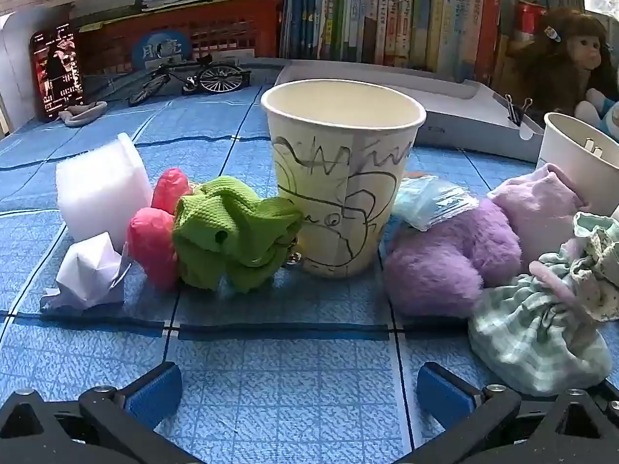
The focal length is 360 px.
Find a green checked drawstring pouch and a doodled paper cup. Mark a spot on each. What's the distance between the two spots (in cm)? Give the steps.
Green checked drawstring pouch: at (542, 338), depth ~ 13.1 cm
Doodled paper cup: at (342, 178), depth ~ 14.8 cm
Gap across the image ~ 11.2 cm
Depth gap = 14.8 - 13.1 = 1.7 cm
Distance = sqrt(gap across the image**2 + depth gap**2) = sqrt(11.2**2 + 1.7**2) = 11.3 cm
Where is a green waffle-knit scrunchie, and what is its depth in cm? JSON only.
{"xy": [234, 234], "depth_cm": 14.8}
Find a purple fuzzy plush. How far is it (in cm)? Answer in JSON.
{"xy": [445, 263], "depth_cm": 16.1}
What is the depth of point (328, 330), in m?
0.172
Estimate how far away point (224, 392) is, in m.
0.147
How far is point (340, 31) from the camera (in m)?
0.491
